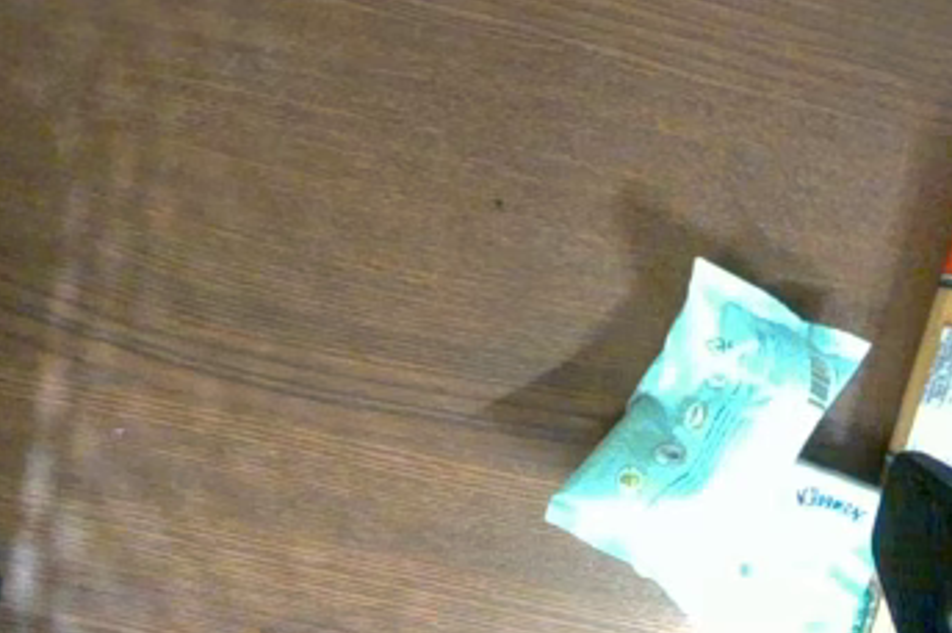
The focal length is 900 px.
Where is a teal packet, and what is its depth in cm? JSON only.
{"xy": [673, 496], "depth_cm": 33.6}
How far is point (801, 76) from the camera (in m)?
0.39
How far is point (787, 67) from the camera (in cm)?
39.0
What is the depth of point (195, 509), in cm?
36.5
